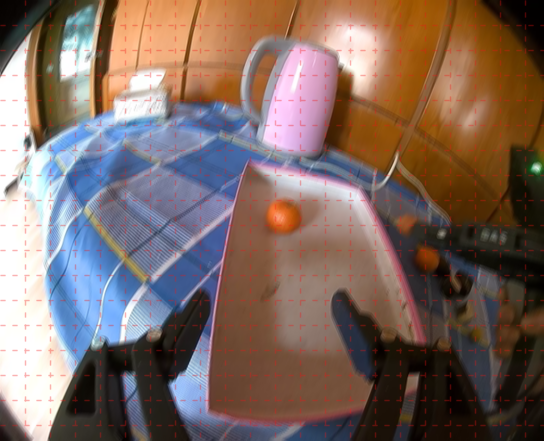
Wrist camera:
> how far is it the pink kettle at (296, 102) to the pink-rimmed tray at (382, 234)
274 mm
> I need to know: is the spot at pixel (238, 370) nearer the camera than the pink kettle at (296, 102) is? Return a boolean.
True
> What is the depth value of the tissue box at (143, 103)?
414 mm
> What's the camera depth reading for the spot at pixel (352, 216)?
300 mm
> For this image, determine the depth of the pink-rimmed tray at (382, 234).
246 mm
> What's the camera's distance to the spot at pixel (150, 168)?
297 mm
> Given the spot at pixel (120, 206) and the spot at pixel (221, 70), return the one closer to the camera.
The spot at pixel (120, 206)
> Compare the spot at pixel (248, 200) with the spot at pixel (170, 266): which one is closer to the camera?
The spot at pixel (170, 266)
